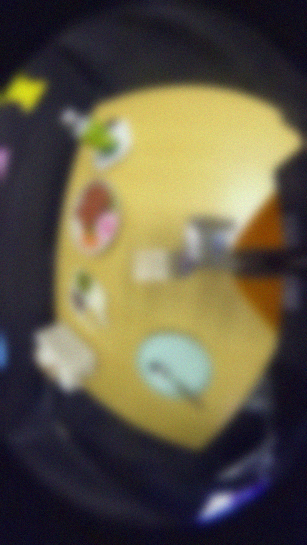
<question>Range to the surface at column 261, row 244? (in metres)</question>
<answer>0.089 metres</answer>
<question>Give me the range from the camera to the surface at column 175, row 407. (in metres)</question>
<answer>0.427 metres</answer>
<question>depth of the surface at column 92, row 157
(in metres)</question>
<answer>0.434 metres</answer>
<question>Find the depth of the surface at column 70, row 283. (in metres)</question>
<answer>0.546 metres</answer>
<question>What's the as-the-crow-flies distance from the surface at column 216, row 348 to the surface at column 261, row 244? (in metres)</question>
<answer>0.329 metres</answer>
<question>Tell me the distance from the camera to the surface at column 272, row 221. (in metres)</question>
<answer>0.074 metres</answer>
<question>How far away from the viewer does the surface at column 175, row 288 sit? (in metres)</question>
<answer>0.373 metres</answer>
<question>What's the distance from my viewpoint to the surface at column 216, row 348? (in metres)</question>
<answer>0.347 metres</answer>
